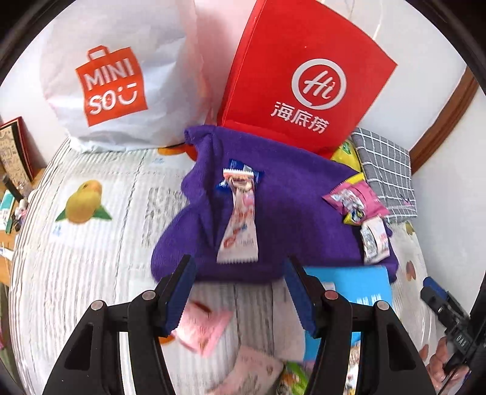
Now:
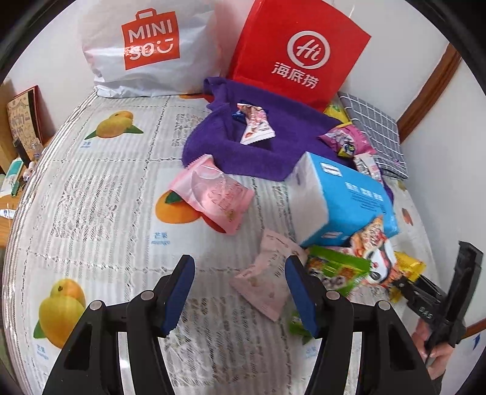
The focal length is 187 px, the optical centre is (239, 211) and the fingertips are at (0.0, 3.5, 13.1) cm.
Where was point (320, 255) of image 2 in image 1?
[294, 371]
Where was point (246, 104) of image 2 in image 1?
[235, 172]
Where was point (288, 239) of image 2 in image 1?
[264, 355]
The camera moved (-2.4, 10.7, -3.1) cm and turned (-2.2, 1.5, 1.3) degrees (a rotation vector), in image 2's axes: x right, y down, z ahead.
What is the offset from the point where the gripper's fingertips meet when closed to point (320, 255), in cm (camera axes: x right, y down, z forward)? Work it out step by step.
In image 1: (294, 371)
Lens distortion: too large to triangulate
Depth by eye ≈ 15.9 cm
Right of the camera ≈ 7.5 cm
Down from the camera ≈ 4.2 cm
From the fingertips = (right, down, depth) - fingertips = (7.5, 4.2, 15.9) - (0.0, 3.5, 13.1) = (7.5, 0.7, 2.8) cm
Between the fingers? no
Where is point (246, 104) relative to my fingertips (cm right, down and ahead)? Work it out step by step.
In image 1: (235, 172)
Lens distortion: too large to triangulate
Depth by eye ≈ 24.9 cm
Right of the camera ≈ 1.0 cm
Down from the camera ≈ -16.0 cm
From the fingertips = (right, down, depth) - fingertips = (1.0, -16.0, 24.9) - (0.0, 3.5, 13.1) = (1.0, -19.5, 11.8) cm
Between the fingers? no
